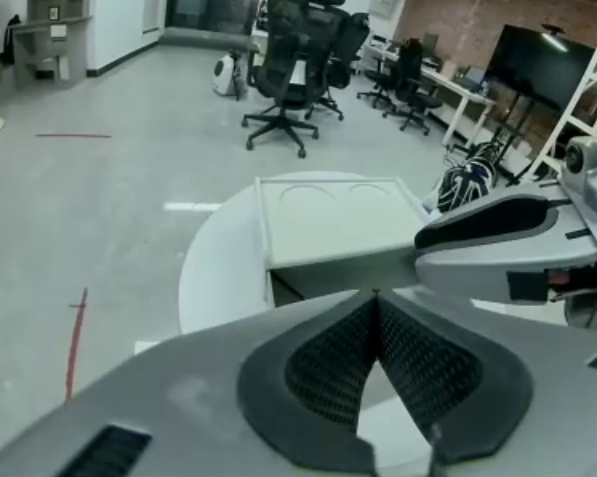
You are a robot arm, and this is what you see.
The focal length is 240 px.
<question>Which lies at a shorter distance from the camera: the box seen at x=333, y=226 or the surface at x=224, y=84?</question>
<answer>the box seen at x=333, y=226</answer>
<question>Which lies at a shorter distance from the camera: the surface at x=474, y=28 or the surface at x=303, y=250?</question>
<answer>the surface at x=303, y=250</answer>
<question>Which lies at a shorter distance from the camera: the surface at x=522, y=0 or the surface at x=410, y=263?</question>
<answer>the surface at x=410, y=263</answer>
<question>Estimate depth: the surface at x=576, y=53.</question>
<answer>approx. 76.1 cm</answer>
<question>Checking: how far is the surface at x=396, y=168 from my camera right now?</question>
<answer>approx. 183.3 cm</answer>
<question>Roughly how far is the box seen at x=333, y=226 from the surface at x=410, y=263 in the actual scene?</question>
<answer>approx. 13.7 cm</answer>
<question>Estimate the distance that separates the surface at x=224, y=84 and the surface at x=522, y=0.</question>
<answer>approx. 381.3 cm</answer>
